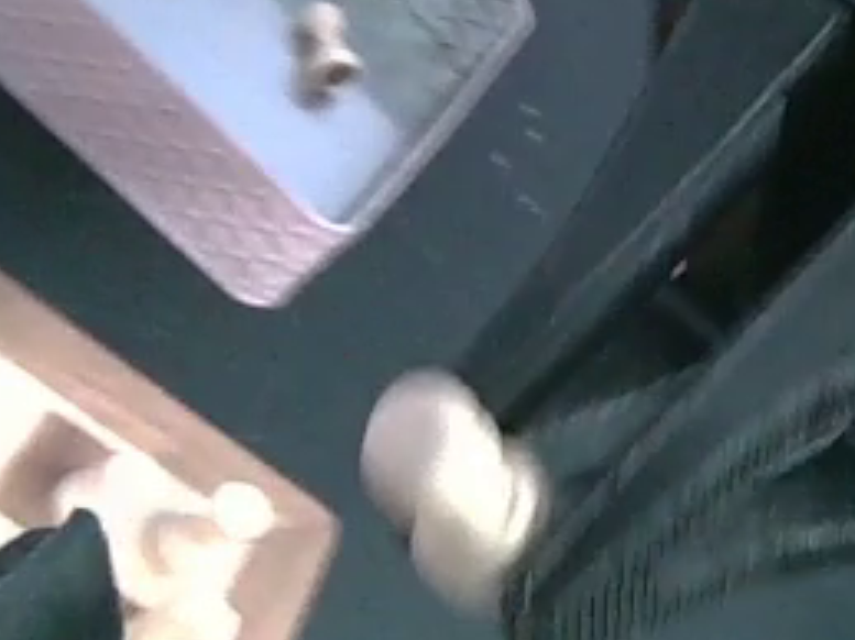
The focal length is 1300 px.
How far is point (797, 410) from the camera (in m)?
0.130
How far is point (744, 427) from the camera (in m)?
0.129
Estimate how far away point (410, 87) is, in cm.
51.7
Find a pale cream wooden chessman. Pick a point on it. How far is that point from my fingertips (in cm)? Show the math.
Where the fingertips would meet: at (568, 604), depth: about 9.6 cm
Pale cream wooden chessman: at (447, 480), depth: about 12.2 cm
Forward = object depth - fingertip depth = 12.2 - 9.6 = 2.6 cm
Right of the fingertips: about -1.1 cm
Down from the fingertips: about -0.3 cm
Distance = sqrt(forward^2 + right^2 + down^2) = sqrt(2.6^2 + (-1.1)^2 + (-0.3)^2) = 2.8 cm
